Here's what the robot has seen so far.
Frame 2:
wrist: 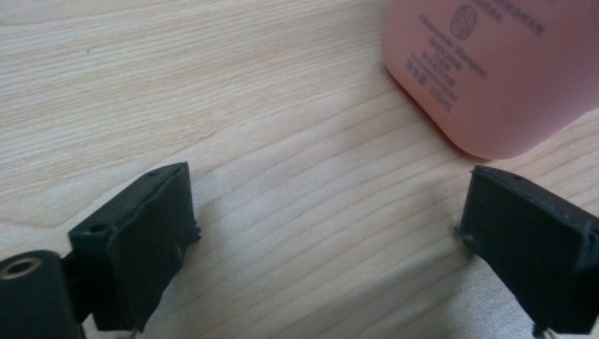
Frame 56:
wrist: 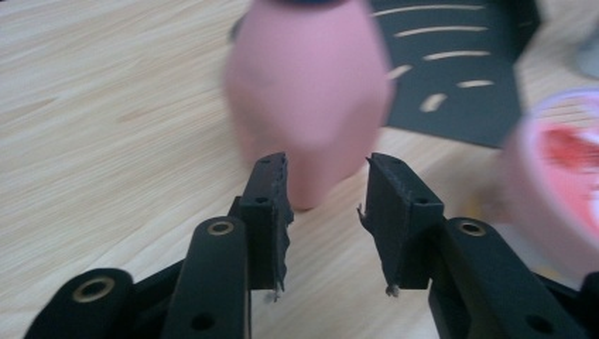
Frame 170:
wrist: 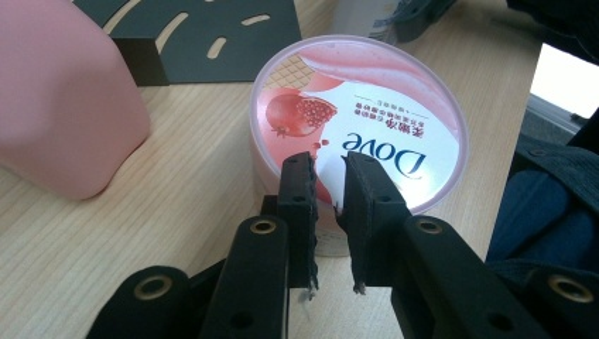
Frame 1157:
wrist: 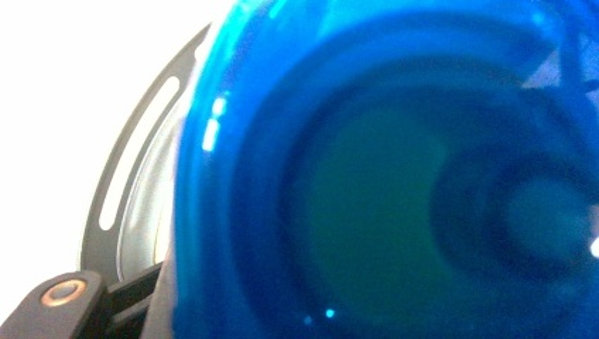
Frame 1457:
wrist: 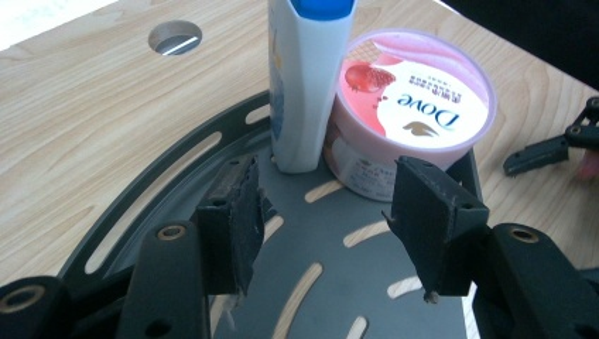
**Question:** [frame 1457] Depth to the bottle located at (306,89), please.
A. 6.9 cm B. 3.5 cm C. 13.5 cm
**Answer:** C

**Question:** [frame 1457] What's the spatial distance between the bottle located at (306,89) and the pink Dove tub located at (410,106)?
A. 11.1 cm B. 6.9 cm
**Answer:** B

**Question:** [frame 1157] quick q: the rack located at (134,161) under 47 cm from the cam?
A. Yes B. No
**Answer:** A

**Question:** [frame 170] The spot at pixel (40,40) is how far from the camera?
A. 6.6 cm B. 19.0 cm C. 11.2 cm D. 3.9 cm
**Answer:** C

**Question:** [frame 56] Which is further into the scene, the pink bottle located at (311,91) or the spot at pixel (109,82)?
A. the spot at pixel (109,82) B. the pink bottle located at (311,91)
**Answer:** A

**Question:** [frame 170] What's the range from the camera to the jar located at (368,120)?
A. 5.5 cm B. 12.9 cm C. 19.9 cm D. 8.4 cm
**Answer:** B

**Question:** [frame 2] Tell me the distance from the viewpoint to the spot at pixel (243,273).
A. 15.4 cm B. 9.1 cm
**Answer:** B

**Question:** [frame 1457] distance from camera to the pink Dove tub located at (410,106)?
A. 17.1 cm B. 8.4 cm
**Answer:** A

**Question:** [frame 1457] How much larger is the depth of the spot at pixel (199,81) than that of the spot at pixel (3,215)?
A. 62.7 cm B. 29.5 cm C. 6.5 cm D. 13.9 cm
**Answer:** C

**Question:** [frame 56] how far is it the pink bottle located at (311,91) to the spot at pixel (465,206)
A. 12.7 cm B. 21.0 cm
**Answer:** A

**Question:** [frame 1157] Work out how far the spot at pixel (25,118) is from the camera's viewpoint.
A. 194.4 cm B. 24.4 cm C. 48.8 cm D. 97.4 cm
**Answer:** B

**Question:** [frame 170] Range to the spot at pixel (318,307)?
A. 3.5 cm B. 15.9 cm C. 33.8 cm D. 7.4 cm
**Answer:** B

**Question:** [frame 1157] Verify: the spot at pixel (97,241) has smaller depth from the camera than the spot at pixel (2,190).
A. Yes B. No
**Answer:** A

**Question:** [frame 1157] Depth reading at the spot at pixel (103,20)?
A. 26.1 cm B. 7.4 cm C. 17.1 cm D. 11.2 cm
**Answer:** A

